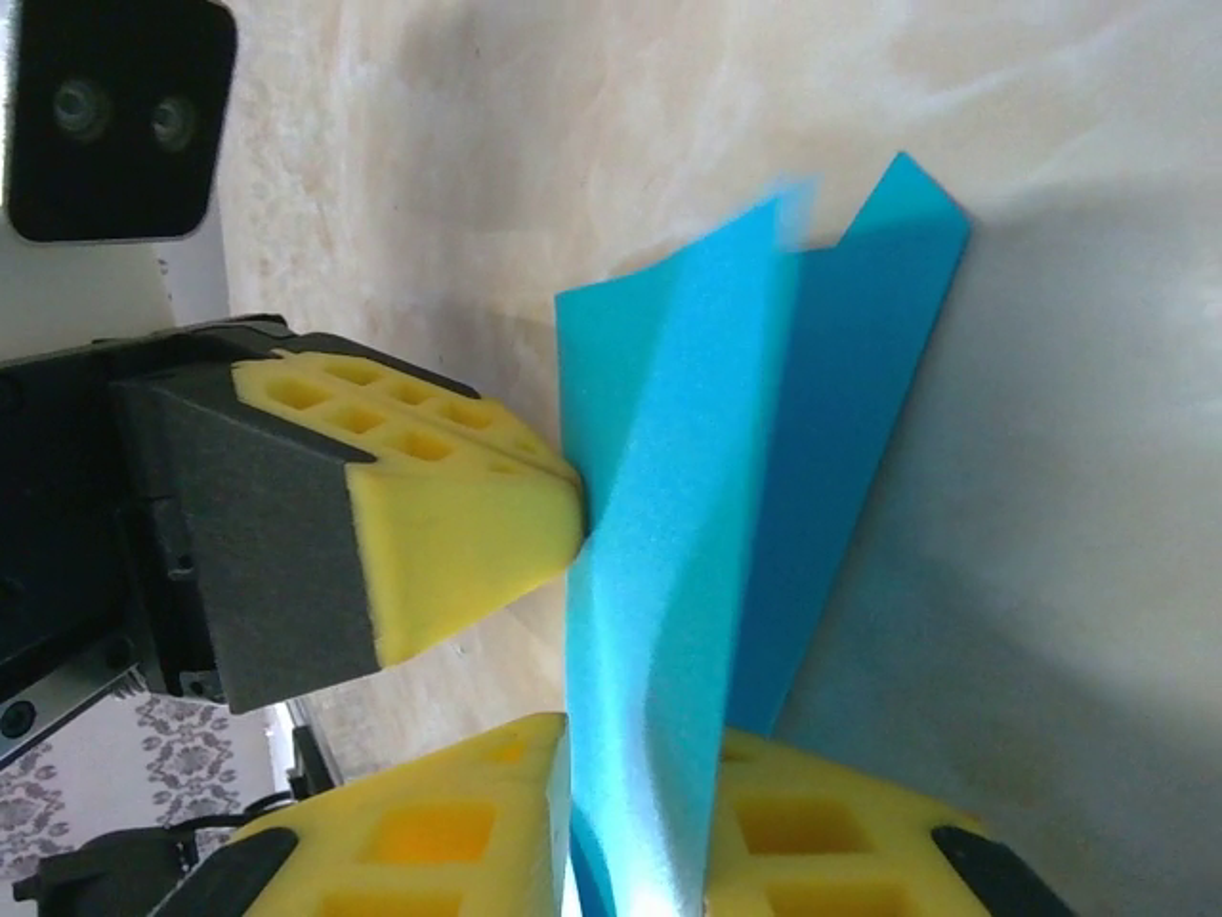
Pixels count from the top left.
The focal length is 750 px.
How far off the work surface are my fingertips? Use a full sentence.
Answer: The tool tip's height over the work surface is 2.7 centimeters.
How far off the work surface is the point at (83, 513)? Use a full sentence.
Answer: Measured up from the work surface, the point at (83, 513) is at 8.1 centimeters.
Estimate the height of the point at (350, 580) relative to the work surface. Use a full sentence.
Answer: Measured up from the work surface, the point at (350, 580) is at 4.6 centimeters.
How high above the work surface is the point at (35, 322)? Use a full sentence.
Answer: Measured up from the work surface, the point at (35, 322) is at 8.3 centimeters.
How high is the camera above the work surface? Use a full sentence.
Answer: The camera is 7.2 centimeters above the work surface.
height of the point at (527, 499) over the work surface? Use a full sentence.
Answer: Relative to the work surface, the height of the point at (527, 499) is 1.8 centimeters.
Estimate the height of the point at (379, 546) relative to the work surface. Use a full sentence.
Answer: Measured up from the work surface, the point at (379, 546) is at 4.3 centimeters.
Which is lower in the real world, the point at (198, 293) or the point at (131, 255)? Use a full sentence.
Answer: Of the point at (198, 293) and the point at (131, 255), the point at (198, 293) is lower.
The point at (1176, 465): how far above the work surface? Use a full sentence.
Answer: Relative to the work surface, the height of the point at (1176, 465) is 0.0 centimeters.
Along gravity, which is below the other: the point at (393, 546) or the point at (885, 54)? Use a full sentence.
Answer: The one that's lower is the point at (885, 54).
